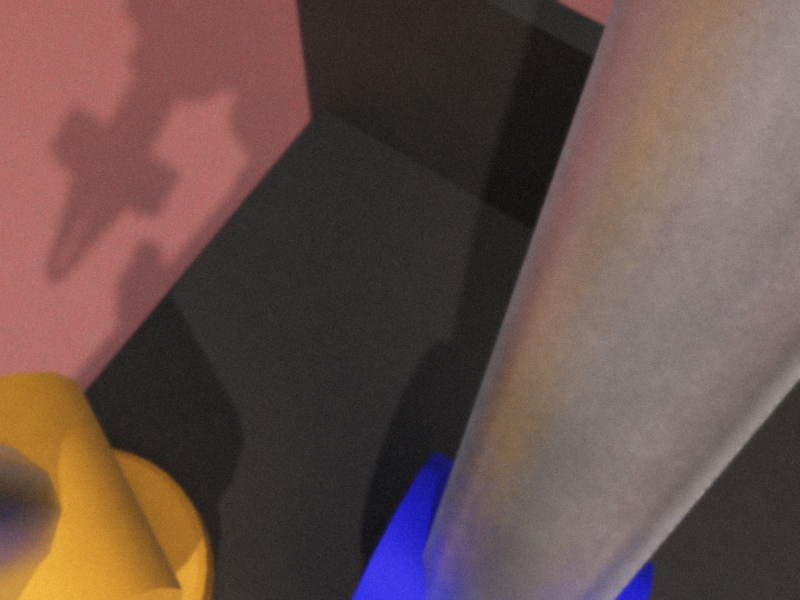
Q1. Which one is less deep in the scene, point (762, 597) or point (363, 183)?
A1. point (762, 597)

Q2. Estimate the distance between the camera and point (151, 264).
A2. 171.9 centimeters

Q3. Tell me the distance between the camera and point (166, 593).
A3. 46.8 centimeters

